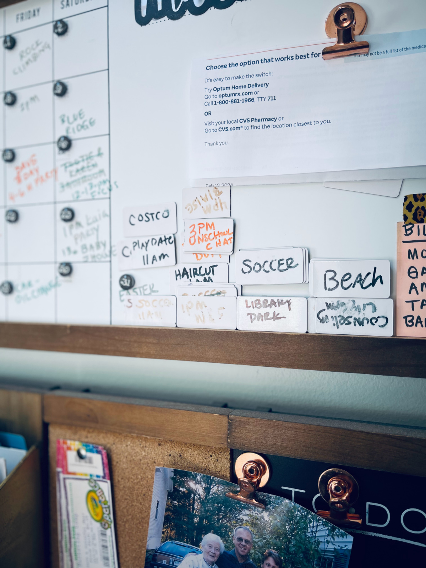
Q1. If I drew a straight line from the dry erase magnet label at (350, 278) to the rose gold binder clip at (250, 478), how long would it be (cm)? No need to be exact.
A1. 15 cm

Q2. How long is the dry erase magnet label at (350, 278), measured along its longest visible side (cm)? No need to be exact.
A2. 5 cm

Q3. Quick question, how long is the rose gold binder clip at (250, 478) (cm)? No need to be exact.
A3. 3 cm

